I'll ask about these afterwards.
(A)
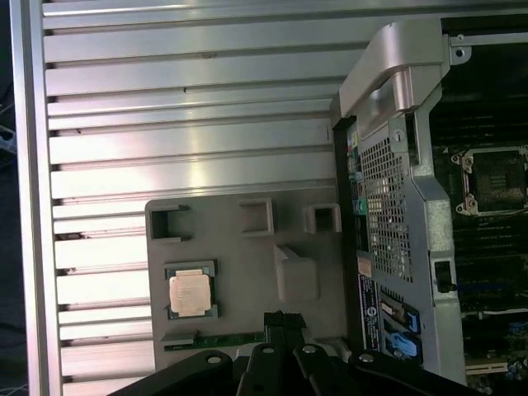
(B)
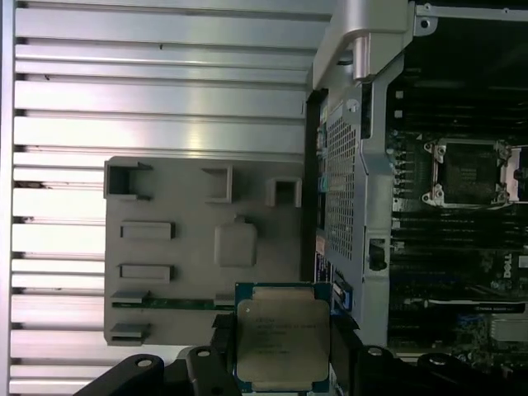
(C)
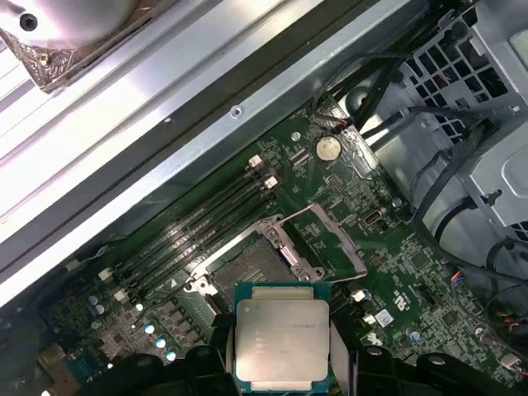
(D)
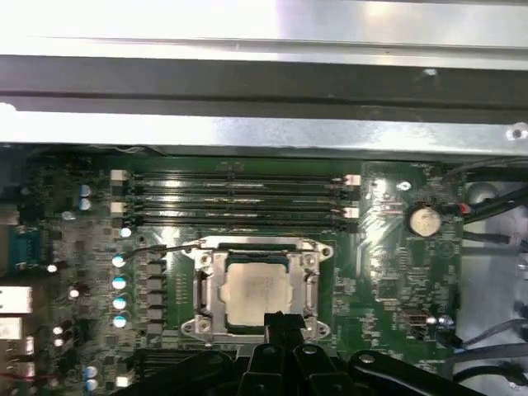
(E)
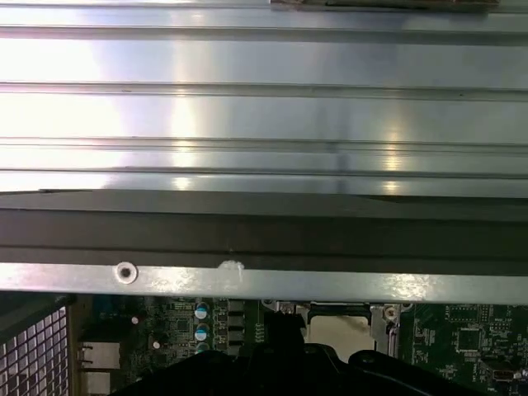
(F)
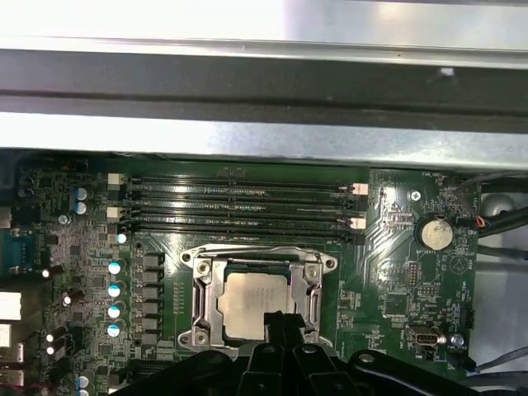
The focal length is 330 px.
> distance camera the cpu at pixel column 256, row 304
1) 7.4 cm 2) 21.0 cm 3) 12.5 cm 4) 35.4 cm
2) 21.0 cm
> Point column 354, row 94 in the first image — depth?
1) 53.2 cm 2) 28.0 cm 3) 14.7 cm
2) 28.0 cm
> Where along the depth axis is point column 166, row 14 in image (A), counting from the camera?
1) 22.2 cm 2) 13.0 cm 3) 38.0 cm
3) 38.0 cm
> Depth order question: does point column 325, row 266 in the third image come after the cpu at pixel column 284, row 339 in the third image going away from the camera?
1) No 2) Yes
2) Yes
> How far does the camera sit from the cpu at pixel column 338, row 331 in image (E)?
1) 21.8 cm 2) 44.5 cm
1) 21.8 cm
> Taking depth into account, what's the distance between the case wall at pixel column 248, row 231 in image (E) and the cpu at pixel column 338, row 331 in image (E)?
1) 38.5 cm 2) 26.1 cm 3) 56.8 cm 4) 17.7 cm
4) 17.7 cm
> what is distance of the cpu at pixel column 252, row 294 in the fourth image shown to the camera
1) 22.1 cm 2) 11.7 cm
1) 22.1 cm
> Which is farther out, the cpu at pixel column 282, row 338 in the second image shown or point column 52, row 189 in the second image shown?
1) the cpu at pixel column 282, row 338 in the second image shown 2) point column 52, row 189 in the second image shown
2) point column 52, row 189 in the second image shown
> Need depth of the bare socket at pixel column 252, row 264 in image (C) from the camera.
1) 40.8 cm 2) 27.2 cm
2) 27.2 cm
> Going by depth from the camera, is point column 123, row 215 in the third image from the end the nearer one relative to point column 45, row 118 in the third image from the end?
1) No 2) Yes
1) No
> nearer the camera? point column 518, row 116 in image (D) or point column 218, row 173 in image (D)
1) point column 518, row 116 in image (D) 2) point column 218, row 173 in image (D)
1) point column 518, row 116 in image (D)
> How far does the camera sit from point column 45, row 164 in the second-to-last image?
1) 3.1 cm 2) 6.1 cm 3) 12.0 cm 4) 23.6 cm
4) 23.6 cm
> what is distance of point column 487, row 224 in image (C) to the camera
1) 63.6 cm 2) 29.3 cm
2) 29.3 cm
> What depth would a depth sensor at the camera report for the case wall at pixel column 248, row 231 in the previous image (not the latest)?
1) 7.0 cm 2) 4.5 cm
1) 7.0 cm
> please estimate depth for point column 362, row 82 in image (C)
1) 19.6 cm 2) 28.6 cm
2) 28.6 cm
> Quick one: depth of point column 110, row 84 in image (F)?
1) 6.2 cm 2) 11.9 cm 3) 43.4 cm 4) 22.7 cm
1) 6.2 cm
